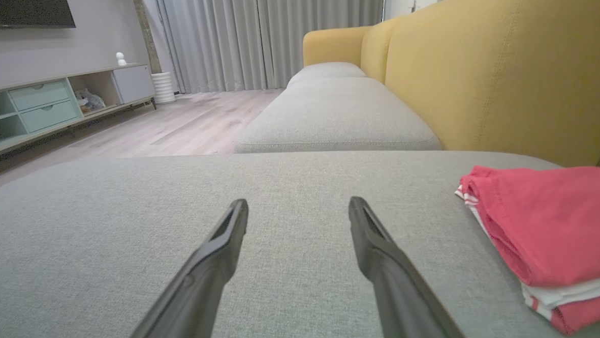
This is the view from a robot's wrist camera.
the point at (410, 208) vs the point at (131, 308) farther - The point at (410, 208)
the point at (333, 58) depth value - 8.6 ft
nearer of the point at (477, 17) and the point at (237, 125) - The point at (477, 17)
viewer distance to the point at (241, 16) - 11.0 ft
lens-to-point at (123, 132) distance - 6.9 ft
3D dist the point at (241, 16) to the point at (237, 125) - 6.9 ft
